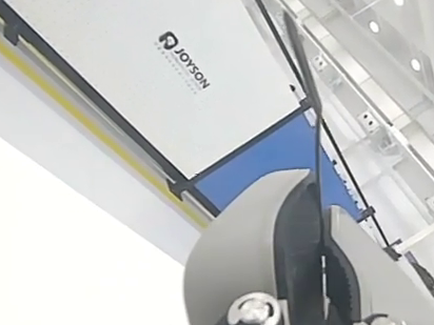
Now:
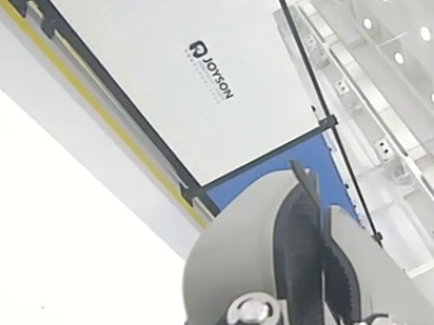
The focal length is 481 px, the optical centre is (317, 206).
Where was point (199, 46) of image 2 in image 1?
[169, 37]
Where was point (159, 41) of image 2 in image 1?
[127, 36]
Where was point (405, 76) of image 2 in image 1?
[381, 44]
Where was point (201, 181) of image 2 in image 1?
[188, 174]
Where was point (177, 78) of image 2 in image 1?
[150, 72]
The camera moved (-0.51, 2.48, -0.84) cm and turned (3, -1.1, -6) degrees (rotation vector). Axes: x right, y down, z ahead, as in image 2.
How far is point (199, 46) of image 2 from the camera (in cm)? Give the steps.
Same point in image 1: (169, 37)
Lens distortion: small
Corrected for the turn = (169, 37) rotated by (-3, 1.1, 6) degrees = (198, 52)
Shift in y = 52 - 46 = 6 px, too small to triangulate
Depth: about 242.4 cm
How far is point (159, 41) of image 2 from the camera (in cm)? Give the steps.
Same point in image 1: (127, 36)
Lens distortion: small
Corrected for the turn = (127, 36) rotated by (-3, 1.1, 6) degrees = (158, 47)
Shift in y = 47 - 41 = 6 px, too small to triangulate
Depth: about 234.7 cm
